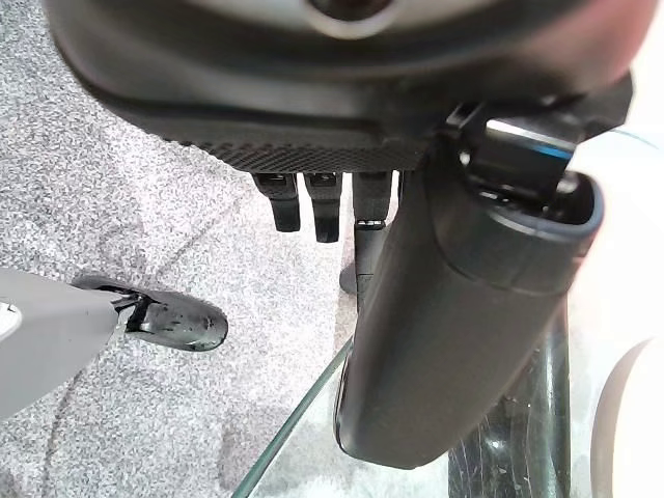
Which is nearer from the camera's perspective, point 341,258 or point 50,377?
point 50,377

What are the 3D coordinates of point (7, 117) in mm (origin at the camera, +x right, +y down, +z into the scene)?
(-422, -181, 383)

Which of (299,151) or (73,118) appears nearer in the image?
(299,151)

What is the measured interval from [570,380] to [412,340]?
0.207m

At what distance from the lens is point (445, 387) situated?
0.230ft

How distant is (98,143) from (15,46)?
156mm

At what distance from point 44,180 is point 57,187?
0.054 ft

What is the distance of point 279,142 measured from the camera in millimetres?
63

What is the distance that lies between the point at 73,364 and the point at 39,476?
27.6cm

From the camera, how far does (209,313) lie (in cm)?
44.6

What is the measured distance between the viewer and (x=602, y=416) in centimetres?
19.6

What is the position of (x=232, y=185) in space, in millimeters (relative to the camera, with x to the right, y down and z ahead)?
(-177, -120, 491)

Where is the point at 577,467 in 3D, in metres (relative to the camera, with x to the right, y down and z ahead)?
(0.141, 0.125, 0.191)

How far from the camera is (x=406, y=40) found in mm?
43

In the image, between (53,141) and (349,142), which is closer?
(349,142)

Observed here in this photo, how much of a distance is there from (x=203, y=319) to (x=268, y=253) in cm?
13.6

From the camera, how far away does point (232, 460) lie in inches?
17.86

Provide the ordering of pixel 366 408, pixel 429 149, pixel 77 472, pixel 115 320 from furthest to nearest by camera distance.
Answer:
pixel 77 472
pixel 115 320
pixel 366 408
pixel 429 149

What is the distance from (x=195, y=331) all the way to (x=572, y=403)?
0.417 meters

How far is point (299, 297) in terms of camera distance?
1.710 ft

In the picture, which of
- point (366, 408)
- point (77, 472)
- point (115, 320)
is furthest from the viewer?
point (77, 472)

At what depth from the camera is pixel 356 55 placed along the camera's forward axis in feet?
0.146

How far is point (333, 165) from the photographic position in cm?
8.5
